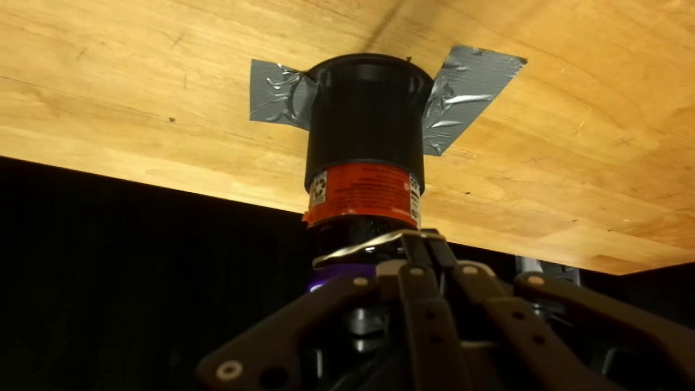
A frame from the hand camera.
> Report the depth value at point 556,87. I need it in millimeters.
268 mm
> Which object has the greater depth, the cup or point 304,333?
the cup
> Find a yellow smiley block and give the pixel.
not visible
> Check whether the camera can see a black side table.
nope
